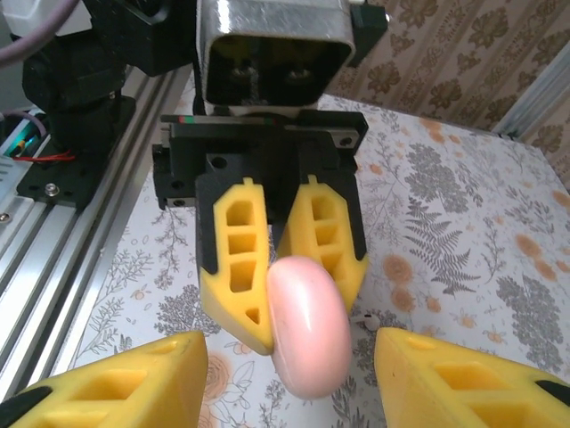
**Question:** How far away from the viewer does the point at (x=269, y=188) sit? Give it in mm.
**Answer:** 169mm

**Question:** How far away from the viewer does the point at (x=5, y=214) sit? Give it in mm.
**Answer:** 349mm

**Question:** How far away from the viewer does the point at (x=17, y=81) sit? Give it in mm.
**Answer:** 471mm

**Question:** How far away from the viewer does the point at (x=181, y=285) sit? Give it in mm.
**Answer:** 350mm

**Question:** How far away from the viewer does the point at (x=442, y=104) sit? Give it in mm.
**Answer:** 747mm

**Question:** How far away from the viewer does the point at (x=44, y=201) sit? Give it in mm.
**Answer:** 370mm

